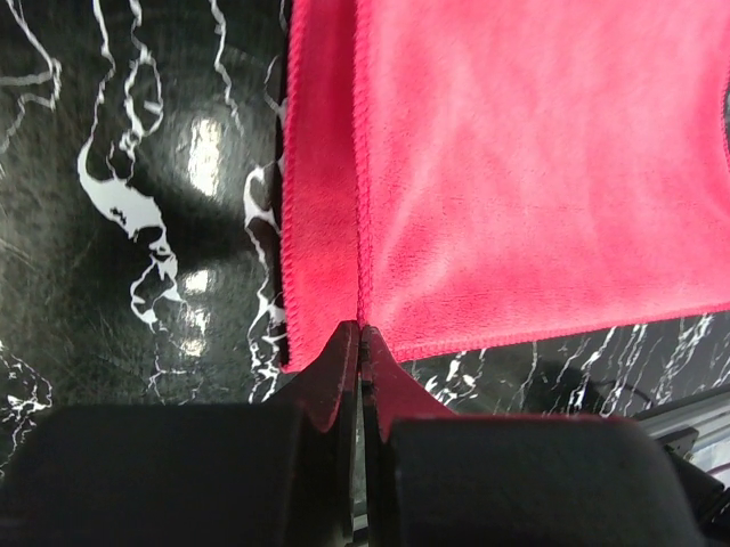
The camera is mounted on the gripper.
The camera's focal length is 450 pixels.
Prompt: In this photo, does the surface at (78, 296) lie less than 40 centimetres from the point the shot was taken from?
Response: Yes.

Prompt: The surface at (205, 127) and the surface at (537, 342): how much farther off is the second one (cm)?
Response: Roughly 15.7 centimetres.

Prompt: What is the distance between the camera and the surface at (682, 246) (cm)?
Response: Roughly 27.0 centimetres from the viewpoint.

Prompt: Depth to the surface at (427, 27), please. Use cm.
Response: I'd say 17.7 centimetres.

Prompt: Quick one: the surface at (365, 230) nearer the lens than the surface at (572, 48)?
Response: Yes.

